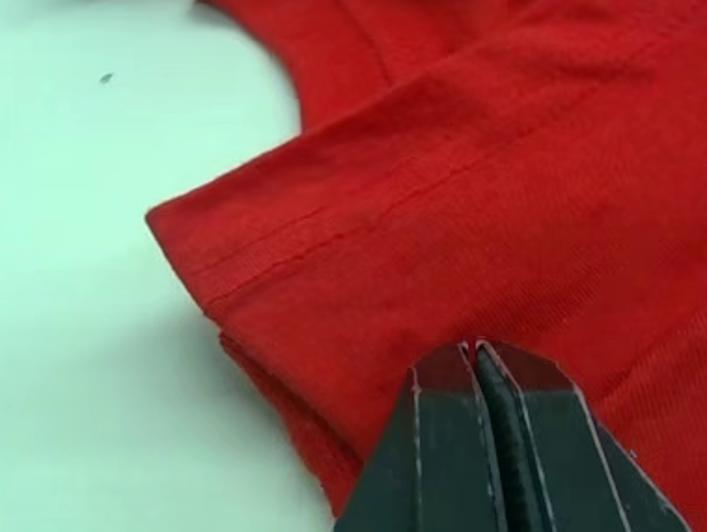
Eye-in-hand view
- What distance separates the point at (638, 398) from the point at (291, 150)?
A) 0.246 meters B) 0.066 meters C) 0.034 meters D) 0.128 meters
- B
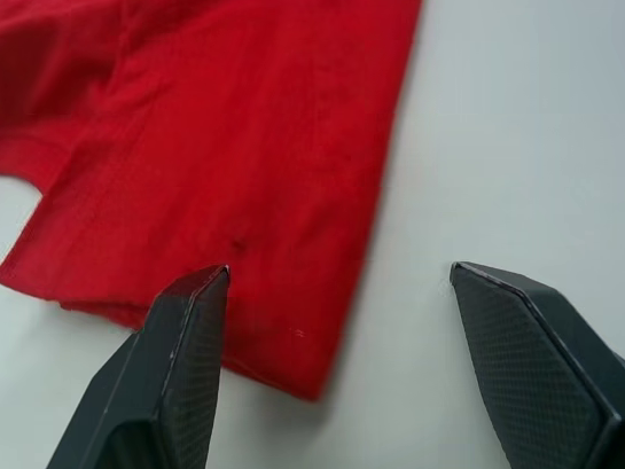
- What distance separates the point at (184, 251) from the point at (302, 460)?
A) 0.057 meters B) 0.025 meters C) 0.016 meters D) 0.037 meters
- A
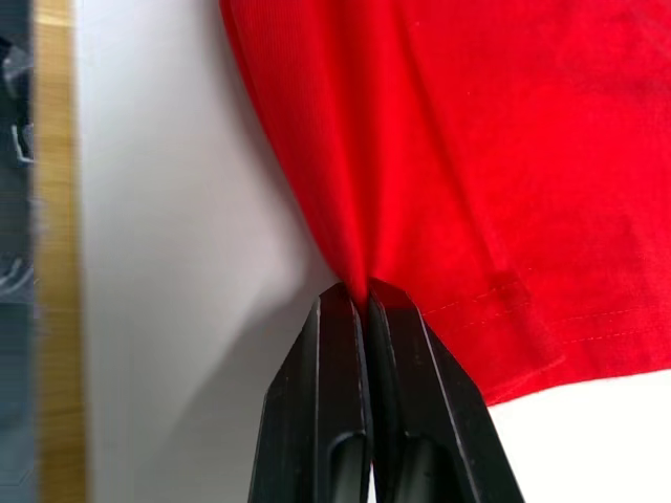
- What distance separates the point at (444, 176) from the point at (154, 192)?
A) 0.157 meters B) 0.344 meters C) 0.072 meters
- C
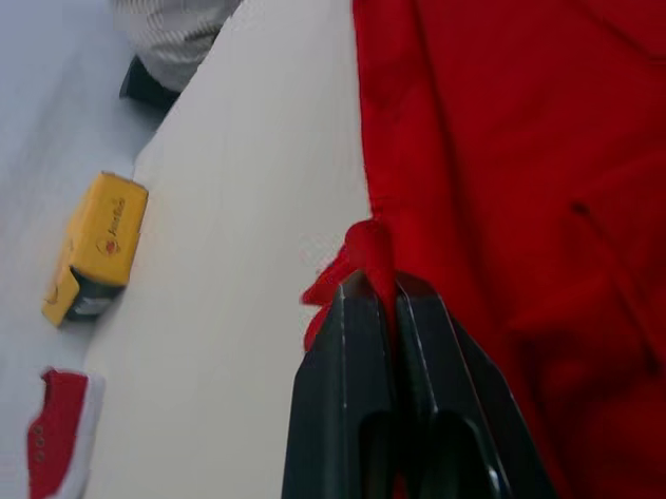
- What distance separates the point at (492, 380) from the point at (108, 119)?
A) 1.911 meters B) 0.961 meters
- B
